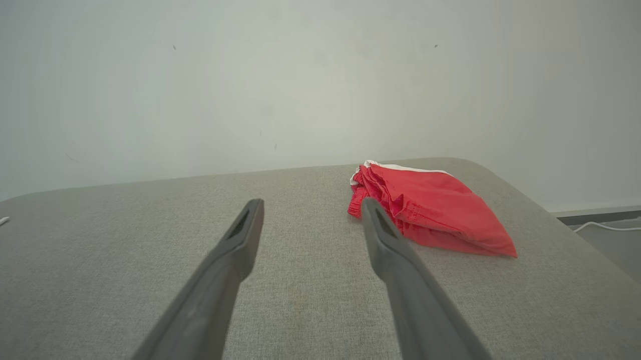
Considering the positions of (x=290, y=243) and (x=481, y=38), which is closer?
(x=290, y=243)

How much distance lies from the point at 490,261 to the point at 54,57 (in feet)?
2.939

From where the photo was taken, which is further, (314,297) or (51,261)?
(51,261)

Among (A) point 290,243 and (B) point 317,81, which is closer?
(A) point 290,243

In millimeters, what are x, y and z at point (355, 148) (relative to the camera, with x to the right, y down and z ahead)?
(91, -78, 625)

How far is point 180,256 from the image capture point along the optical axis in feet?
0.899

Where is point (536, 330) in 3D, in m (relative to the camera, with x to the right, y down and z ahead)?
(0.182, 0.127, 0.195)

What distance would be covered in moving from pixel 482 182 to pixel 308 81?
403 mm

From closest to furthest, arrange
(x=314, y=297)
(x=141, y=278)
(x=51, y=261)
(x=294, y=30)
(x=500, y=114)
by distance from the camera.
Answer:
(x=314, y=297), (x=141, y=278), (x=51, y=261), (x=294, y=30), (x=500, y=114)

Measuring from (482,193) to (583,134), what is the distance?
53.2 cm

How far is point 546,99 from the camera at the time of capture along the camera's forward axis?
1.901 feet

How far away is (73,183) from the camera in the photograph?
656 mm

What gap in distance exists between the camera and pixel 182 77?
1.778 ft

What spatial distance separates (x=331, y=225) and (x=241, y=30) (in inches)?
17.86

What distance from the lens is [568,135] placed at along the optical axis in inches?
24.53

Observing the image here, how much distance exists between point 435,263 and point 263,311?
17.6 centimetres

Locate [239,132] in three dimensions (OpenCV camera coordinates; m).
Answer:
(-0.196, -0.114, 0.601)

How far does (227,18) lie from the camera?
49.3 centimetres

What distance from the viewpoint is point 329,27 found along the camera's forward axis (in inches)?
19.90

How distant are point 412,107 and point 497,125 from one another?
23.1 centimetres

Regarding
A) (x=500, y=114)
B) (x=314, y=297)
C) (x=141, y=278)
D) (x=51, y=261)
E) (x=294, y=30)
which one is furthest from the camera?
(x=500, y=114)

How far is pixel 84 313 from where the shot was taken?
221 millimetres

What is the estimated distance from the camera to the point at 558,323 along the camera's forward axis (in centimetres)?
20.0
